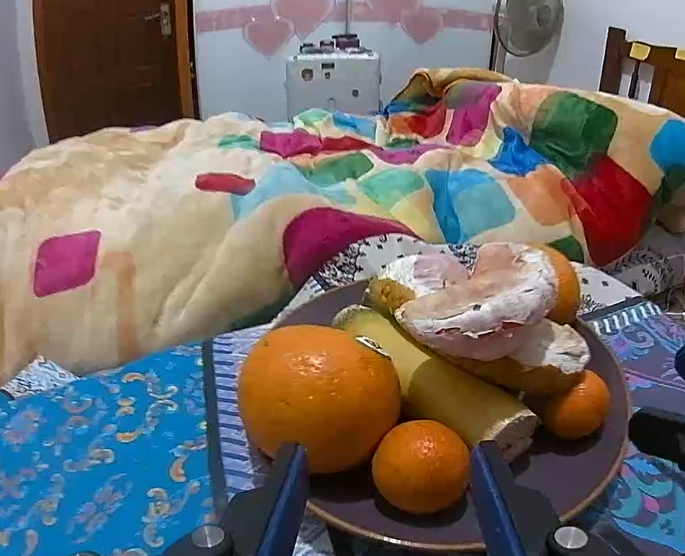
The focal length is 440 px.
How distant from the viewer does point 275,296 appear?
0.428 meters

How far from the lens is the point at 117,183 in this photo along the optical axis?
59.6 centimetres

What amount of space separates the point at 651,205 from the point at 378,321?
1.742 ft

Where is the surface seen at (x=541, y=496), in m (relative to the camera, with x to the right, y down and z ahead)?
(0.043, 0.047, 0.081)

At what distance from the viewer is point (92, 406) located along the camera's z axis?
22.4cm

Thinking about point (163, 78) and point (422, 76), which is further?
point (163, 78)

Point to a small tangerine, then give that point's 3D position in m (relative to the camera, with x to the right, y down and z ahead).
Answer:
(421,465), at (0.027, 0.065, 0.142)

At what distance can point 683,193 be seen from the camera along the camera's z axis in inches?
22.35

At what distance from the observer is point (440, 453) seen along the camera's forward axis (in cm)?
14.4

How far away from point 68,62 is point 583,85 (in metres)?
2.611

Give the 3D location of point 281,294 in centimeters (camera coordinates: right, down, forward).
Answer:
(-5.9, 1.5, 42.9)

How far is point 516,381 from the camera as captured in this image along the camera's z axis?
6.64 inches

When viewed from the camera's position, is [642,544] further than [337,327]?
No

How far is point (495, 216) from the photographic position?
1.755ft

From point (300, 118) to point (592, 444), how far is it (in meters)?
1.013

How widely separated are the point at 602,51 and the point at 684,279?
4.158 ft

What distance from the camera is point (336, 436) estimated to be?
0.149 m

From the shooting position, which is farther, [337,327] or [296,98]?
[296,98]
